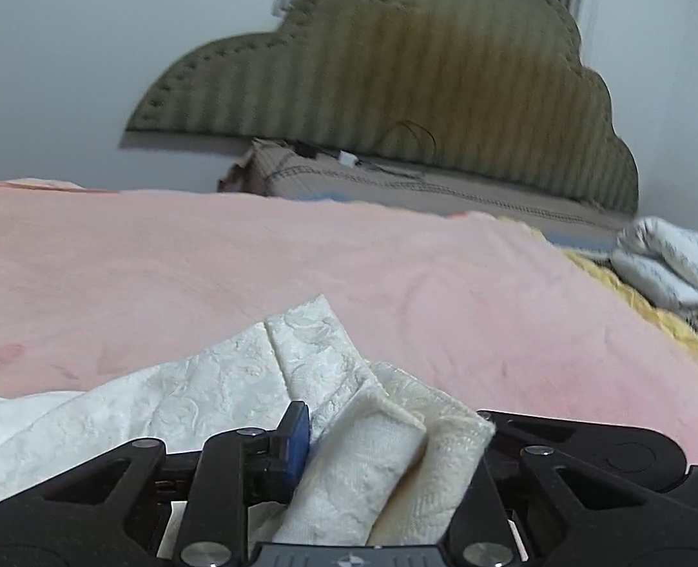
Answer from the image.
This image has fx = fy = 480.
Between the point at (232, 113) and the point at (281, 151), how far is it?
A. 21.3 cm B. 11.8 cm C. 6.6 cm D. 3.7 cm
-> A
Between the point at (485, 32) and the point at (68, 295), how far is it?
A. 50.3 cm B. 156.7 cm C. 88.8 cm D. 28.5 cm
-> B
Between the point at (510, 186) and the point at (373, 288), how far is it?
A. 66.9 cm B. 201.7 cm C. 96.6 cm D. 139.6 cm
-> D
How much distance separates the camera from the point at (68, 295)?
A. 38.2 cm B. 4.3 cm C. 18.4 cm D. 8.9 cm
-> A
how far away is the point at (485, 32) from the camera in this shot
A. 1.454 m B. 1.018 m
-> A
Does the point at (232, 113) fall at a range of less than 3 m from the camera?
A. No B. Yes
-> B
